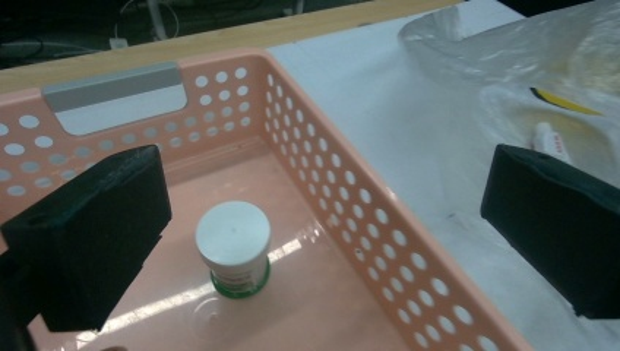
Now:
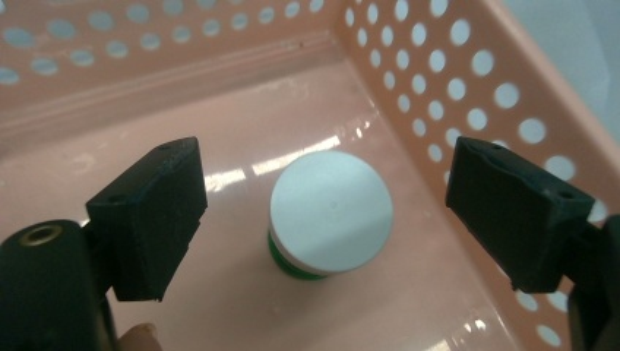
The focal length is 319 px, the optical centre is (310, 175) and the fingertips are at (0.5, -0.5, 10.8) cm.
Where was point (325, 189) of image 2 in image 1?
[229, 221]
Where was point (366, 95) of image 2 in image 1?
[283, 174]
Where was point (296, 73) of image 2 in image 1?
[236, 164]
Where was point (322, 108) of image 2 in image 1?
[253, 185]
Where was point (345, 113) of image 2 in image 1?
[269, 186]
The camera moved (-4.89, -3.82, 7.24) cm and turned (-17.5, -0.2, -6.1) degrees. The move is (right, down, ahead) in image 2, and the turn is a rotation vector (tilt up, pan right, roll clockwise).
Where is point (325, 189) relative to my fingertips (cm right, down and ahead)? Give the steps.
In image 1: (229, 221)
Lens distortion: small
With the camera's turn undone = (229, 221) rotated by (17.5, 0.2, 6.1) degrees = (230, 114)
Disparity in x = 230 - 325 = -95 px
Pixels from centre = 230 - 310 = -80 px
Depth = (focal length * move right - pixels from centre * move ahead) / disparity = (319 * (-4.89) - (-80) * 7.24) / (-95) = (-1559.91 - (-579.2)) / (-95) = -980.71 / (-95) = 10.3 cm
Right of the camera = (x - centre x) * depth / focal length = (325 - 310) * 10.3 / 319 = 0.5 cm
Down from the camera = (y - centre y) * depth / focal length = (189 - 175) * 10.3 / 319 = 0.5 cm
Offset = (right, down, depth) - fingertips = (0.5, 0.5, 10.3) - (0.5, -0.5, 10.8) = (0.0, 1.0, -0.5) cm
Between the fingers? yes
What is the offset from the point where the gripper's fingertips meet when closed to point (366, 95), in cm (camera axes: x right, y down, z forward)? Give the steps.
In image 1: (283, 174)
Lens distortion: small
With the camera's turn undone = (283, 174) rotated by (17.5, 0.2, 6.1) degrees = (288, 70)
Disparity in x = 288 - 366 = -78 px
Pixels from centre = 288 - 310 = -22 px
Depth = (focal length * move right - pixels from centre * move ahead) / disparity = (319 * (-4.89) - (-22) * 7.24) / (-78) = (-1559.91 - (-159.28)) / (-78) = -1400.63 / (-78) = 18.0 cm
Right of the camera = (x - centre x) * depth / focal length = (366 - 310) * 18.0 / 319 = 3.2 cm
Down from the camera = (y - centre y) * depth / focal length = (95 - 175) * 18.0 / 319 = -4.5 cm
Offset = (right, down, depth) - fingertips = (3.2, -4.5, 18.0) - (0.5, -0.5, 10.8) = (2.7, -4.0, 7.2) cm
Between the fingers? no
